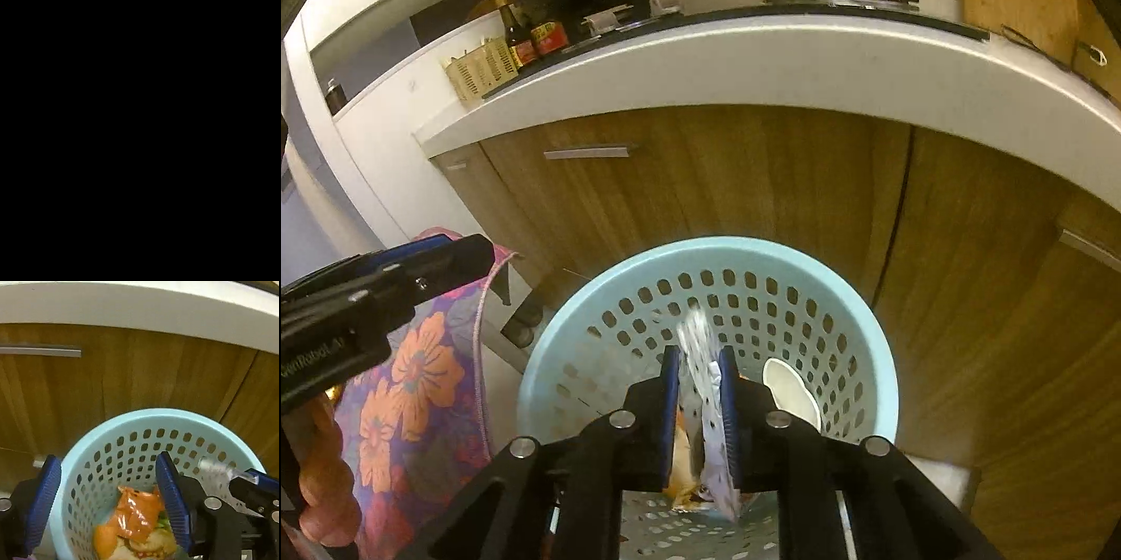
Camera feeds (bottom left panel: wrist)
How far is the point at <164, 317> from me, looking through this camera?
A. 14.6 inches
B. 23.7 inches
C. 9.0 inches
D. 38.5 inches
C
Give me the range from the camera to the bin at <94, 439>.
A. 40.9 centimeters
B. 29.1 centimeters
B
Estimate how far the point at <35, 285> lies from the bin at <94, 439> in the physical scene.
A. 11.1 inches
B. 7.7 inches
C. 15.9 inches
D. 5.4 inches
B
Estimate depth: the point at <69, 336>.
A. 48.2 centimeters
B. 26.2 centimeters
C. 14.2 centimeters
B
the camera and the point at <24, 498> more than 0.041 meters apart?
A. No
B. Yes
B
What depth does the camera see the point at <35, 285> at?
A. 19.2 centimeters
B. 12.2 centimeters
A
